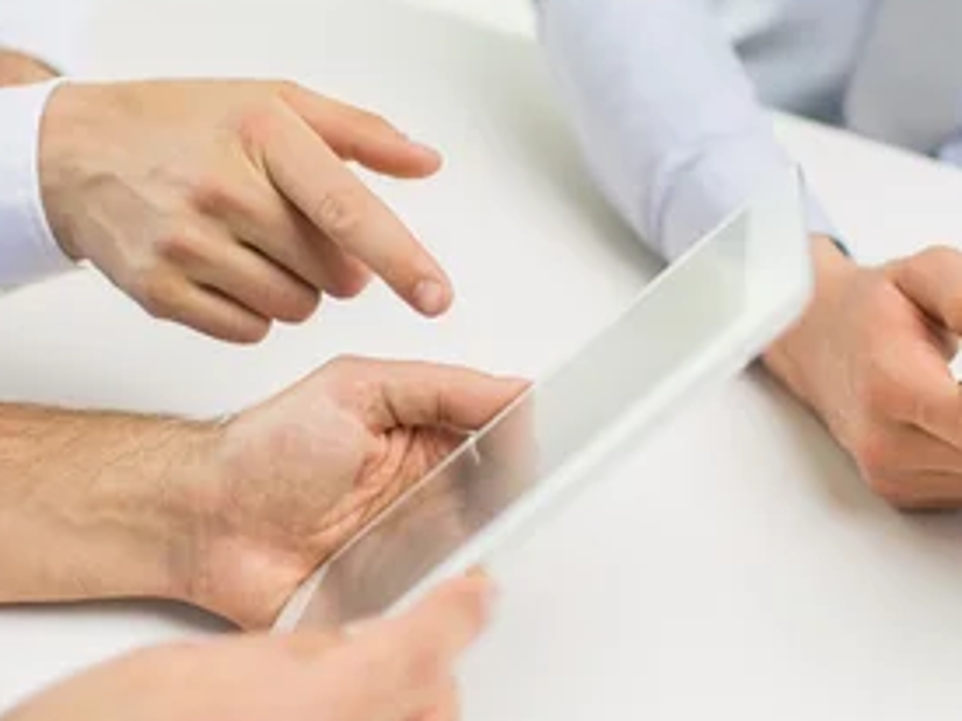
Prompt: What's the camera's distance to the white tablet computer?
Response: Roughly 96.1 centimetres

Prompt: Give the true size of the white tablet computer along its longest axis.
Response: Roughly 22.0 centimetres

